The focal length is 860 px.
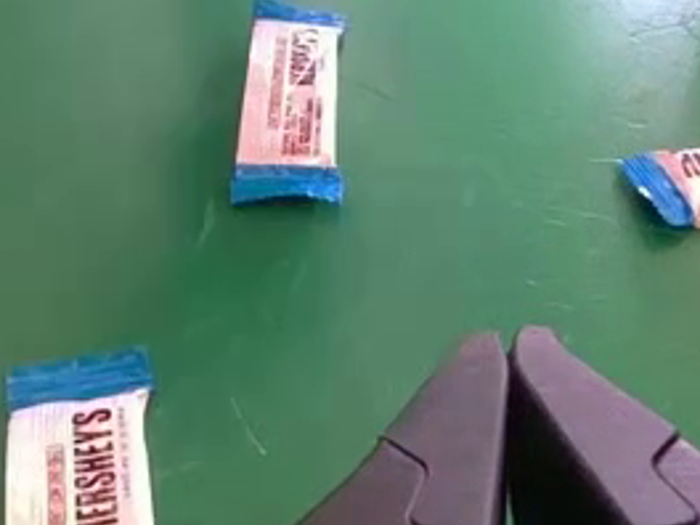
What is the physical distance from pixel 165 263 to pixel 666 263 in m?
0.15

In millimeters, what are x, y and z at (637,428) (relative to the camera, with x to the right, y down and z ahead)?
(26, 15, 75)

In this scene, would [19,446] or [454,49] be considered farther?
[454,49]

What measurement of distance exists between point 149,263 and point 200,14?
117 millimetres

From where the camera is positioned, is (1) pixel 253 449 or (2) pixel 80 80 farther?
(2) pixel 80 80

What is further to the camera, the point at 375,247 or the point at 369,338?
the point at 375,247

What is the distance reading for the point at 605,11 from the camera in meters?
0.34

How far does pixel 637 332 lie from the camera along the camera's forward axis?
243 mm

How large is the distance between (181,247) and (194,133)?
0.05 m

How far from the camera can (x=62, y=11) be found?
0.32 m

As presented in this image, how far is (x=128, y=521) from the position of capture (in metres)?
0.20

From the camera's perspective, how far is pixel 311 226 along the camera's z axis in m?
0.26

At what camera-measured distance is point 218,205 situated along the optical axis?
0.26 m

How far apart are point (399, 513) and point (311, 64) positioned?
0.25m

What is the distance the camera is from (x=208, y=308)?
240 mm

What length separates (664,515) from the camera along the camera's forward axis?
0.06 m

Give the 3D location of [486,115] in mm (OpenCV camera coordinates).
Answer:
(48, -52, 297)

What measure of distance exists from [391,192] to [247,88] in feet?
0.19

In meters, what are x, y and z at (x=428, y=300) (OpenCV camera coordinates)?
(0.023, 0.011, 0.245)

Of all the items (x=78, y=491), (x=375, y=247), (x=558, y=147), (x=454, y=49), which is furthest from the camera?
(x=454, y=49)

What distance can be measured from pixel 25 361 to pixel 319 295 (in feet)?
0.25

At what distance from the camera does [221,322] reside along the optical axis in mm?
237

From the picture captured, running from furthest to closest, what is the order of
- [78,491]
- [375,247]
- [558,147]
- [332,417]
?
1. [558,147]
2. [375,247]
3. [332,417]
4. [78,491]
